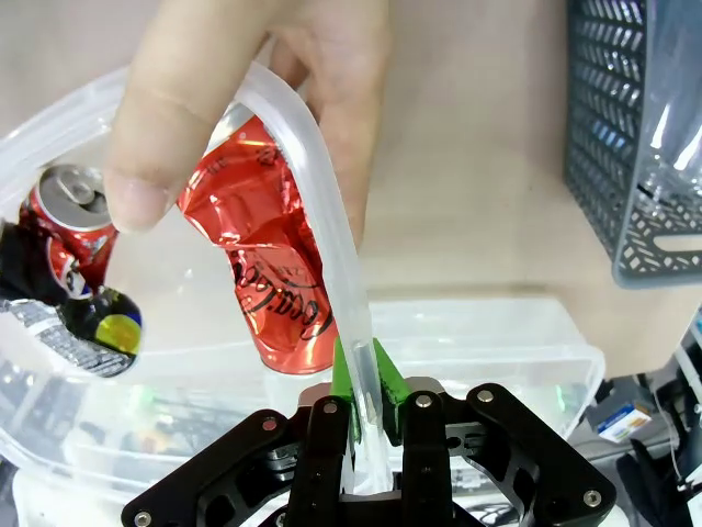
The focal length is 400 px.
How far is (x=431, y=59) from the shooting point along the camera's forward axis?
0.885ft

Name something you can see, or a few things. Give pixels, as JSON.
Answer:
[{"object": "red can", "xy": [269, 265]}]

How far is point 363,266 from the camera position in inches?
15.11

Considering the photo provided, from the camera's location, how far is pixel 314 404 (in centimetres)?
10.9

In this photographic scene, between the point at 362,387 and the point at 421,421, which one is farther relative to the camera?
the point at 362,387

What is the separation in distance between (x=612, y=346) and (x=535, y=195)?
0.258 meters

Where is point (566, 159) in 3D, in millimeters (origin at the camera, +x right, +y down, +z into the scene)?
(179, -95, 298)

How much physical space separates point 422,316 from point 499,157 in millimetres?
165

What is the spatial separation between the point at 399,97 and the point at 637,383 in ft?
5.592

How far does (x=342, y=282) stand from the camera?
12.1cm

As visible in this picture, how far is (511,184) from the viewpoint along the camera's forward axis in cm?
32.2

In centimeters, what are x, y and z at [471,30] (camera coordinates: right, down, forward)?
(8.6, -18.0, 25.3)

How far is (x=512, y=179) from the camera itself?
12.59 inches

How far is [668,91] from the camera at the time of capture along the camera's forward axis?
24.6cm

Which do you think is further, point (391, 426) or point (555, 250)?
point (555, 250)

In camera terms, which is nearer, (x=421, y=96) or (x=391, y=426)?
(x=391, y=426)

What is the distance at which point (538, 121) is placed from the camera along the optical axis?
0.287m

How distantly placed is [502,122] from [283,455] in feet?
0.959
